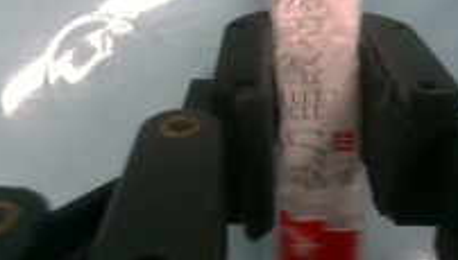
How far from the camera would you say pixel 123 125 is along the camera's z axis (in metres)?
0.112

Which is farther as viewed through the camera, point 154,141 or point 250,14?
point 250,14

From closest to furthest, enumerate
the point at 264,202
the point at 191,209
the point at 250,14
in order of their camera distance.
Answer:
the point at 191,209
the point at 264,202
the point at 250,14

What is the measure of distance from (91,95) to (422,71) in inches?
2.77

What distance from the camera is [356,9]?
3.51 inches

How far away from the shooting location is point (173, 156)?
0.071 metres

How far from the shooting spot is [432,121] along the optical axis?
73 millimetres

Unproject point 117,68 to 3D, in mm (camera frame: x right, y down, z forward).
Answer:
(-24, -14, 111)

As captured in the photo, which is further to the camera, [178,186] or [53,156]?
[53,156]

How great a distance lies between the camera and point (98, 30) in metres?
0.110

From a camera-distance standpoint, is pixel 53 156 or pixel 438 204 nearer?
pixel 438 204

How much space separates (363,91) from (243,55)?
0.077ft

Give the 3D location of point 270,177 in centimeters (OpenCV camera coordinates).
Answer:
(0.7, 0.8, 8.3)

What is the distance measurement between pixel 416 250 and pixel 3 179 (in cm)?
9.5

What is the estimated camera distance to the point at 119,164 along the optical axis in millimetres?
113

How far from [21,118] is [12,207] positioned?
0.050m

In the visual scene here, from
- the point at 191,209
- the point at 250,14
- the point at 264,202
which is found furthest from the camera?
the point at 250,14

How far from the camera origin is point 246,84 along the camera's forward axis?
8.0cm

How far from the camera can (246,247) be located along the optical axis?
0.113 metres

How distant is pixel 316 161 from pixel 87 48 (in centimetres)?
5.7

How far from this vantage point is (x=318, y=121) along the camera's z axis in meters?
0.088

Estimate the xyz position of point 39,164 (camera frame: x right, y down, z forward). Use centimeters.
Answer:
(-4.1, 0.7, 11.4)

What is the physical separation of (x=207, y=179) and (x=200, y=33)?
52 mm
